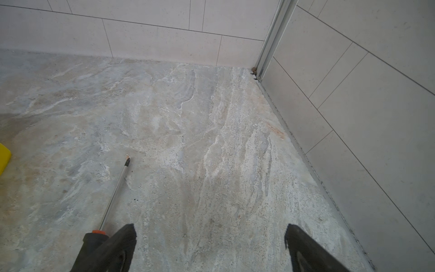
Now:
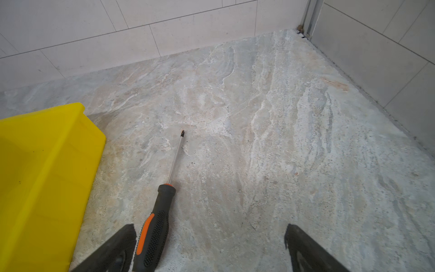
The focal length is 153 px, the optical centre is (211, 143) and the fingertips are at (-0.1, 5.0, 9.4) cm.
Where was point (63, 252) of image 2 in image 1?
out of view
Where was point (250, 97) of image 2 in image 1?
[205, 129]
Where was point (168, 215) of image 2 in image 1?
[94, 271]
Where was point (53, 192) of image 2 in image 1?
out of view
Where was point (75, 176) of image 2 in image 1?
out of view
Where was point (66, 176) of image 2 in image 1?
out of view
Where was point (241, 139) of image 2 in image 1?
[192, 175]
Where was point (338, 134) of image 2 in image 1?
[274, 178]
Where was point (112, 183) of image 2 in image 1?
[10, 225]
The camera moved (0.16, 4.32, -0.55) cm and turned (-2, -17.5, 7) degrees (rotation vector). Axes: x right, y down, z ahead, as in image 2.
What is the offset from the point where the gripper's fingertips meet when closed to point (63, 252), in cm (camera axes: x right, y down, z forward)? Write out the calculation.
In image 1: out of view, so can't triangulate
Estimated depth ≈ 18.2 cm
Right of the camera ≈ -17.7 cm
Down from the camera ≈ 12.2 cm
From the fingertips = (right, down, depth) - fingertips = (-17.7, 12.2, 18.2) - (-0.1, 5.0, 9.4) = (-17.6, 7.2, 8.8) cm
Between the fingers? no
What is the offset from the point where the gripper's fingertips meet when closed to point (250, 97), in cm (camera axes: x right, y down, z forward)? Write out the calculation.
In image 1: (205, 129)
Lens distortion: small, but non-square pixels can throw off triangulation
Estimated depth ≈ 29.4 cm
Right of the camera ≈ 7.6 cm
Down from the camera ≈ -8.3 cm
From the fingertips = (right, down, depth) - fingertips = (7.6, -8.3, 29.4) - (-0.1, 5.0, 9.4) = (7.7, -13.3, 20.0) cm
Between the fingers? no
